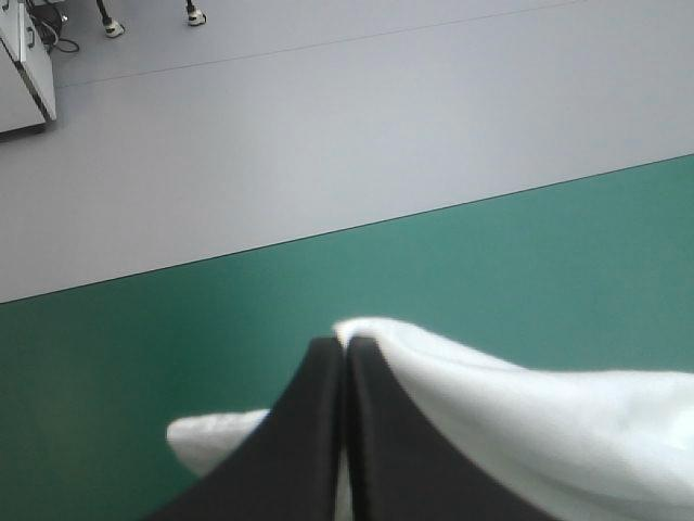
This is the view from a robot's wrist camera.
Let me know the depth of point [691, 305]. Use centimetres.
58.5 cm.
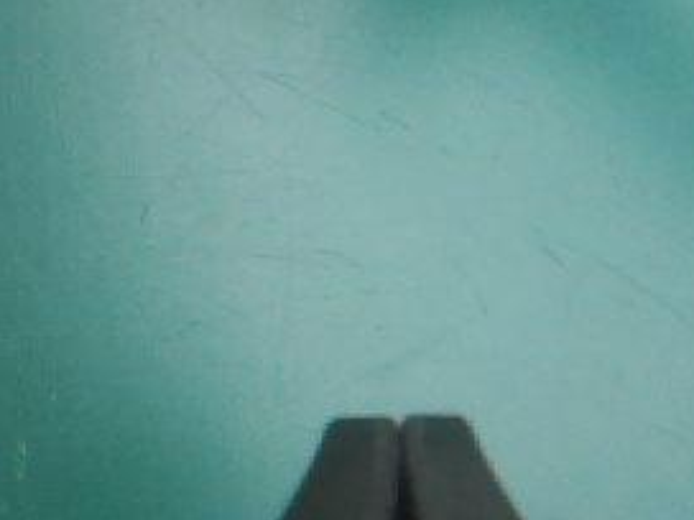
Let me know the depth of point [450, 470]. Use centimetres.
10.4 cm.
